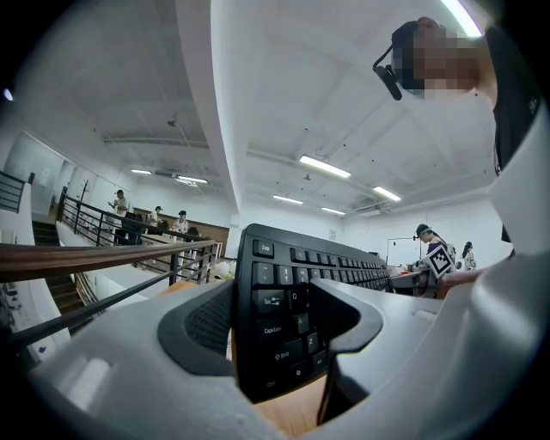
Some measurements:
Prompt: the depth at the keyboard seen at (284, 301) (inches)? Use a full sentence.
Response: Measured from the camera, the keyboard seen at (284, 301) is 4.0 in away.

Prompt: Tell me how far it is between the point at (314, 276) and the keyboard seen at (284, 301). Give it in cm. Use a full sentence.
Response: Taking depth into account, the point at (314, 276) and the keyboard seen at (284, 301) are 4.1 cm apart.

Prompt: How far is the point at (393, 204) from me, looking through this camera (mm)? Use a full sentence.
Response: Seen from the camera, the point at (393, 204) lies at a depth of 3826 mm.

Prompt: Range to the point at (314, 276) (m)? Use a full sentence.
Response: The distance from the camera to the point at (314, 276) is 0.122 m.

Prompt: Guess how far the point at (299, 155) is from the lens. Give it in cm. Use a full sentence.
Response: The camera sees the point at (299, 155) at a depth of 335.5 cm.

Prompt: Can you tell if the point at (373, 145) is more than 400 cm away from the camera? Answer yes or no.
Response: no

